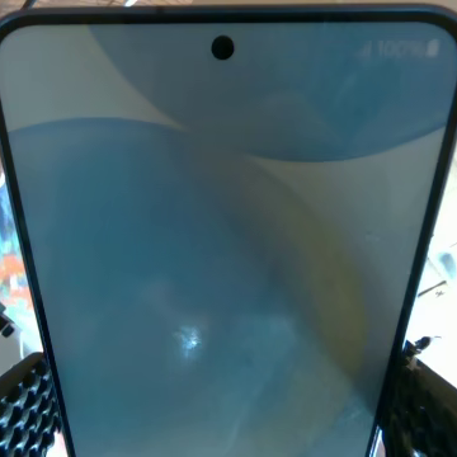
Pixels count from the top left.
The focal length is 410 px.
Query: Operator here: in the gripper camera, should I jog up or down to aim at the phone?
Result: Up
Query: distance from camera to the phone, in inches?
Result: About 2.9 inches
